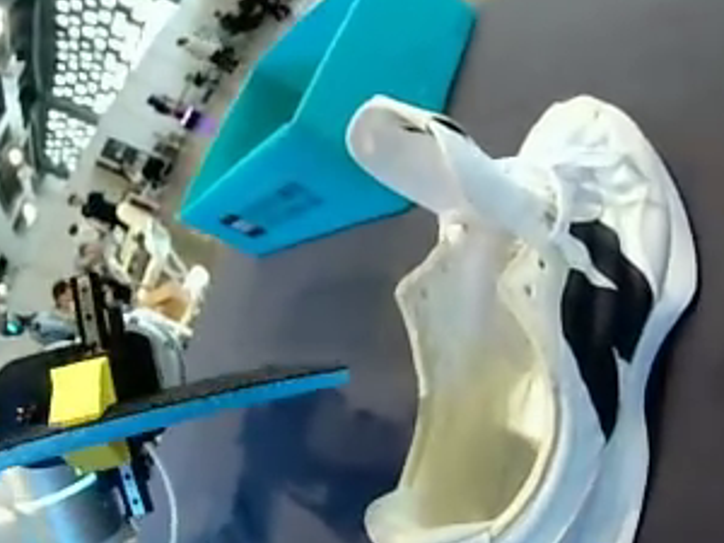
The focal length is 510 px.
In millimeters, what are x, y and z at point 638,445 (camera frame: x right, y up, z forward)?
(128, -76, 200)

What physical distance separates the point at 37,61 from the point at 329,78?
26.297 feet

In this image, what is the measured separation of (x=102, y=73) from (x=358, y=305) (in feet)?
25.23

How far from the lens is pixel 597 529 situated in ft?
0.59

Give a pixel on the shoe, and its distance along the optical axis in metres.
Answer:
[556,310], 0.184 metres

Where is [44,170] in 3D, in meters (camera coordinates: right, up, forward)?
(-5.059, 1.894, 6.948)

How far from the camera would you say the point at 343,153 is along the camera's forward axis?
1.426 feet

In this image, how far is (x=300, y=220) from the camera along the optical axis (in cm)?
58.2

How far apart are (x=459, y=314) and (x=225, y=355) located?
1.831ft

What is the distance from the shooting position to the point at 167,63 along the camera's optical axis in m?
6.49

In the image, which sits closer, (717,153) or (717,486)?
(717,486)

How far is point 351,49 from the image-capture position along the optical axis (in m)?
0.45

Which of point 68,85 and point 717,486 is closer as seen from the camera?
point 717,486

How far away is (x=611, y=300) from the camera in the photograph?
0.662 feet

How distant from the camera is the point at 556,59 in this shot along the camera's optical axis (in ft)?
1.34

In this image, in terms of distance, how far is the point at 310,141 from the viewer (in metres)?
0.42

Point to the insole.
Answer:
(63, 450)

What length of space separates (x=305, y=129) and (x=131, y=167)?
7.37 meters

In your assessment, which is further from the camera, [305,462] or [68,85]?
[68,85]
